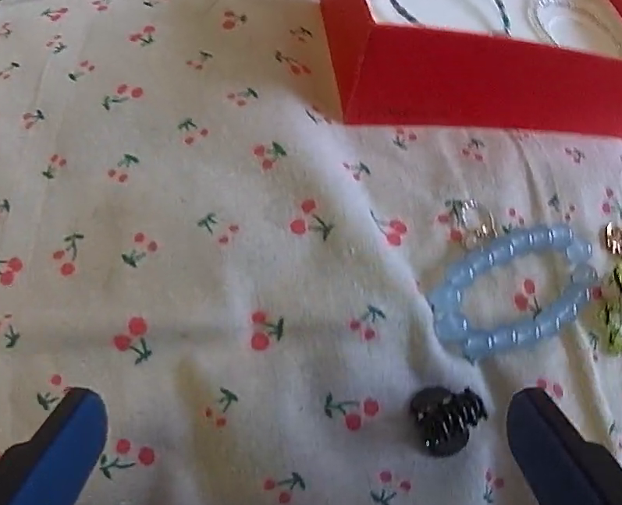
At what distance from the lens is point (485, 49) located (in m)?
0.168

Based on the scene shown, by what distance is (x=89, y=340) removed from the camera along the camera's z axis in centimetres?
15.1

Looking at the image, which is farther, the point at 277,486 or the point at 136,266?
the point at 136,266

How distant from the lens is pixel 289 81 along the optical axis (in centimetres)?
20.3

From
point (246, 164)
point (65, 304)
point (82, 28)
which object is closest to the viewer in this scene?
point (65, 304)

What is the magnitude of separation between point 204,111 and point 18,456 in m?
0.154

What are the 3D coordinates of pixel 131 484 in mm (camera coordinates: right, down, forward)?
(-58, 75, 134)

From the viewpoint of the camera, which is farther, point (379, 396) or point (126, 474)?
point (379, 396)

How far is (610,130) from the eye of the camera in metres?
0.220

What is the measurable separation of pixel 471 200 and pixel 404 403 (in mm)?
89

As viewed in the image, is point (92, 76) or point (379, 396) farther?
point (92, 76)

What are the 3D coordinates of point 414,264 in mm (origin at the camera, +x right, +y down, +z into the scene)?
(40, 5, 182)

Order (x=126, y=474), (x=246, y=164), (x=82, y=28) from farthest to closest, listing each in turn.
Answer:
(x=82, y=28)
(x=246, y=164)
(x=126, y=474)

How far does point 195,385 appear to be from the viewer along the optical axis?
15.0cm

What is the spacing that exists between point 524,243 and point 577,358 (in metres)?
0.053

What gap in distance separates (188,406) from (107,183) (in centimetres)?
9.3

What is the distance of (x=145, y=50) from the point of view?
20.5 cm

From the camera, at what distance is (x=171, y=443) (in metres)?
0.141

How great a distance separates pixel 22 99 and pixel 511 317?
24.1 centimetres

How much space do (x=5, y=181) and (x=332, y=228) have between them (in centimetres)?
14.1

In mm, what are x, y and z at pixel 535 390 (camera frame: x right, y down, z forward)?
(53, 32, 101)

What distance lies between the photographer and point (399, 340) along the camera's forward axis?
16.6 centimetres

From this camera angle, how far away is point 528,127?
21.5 centimetres
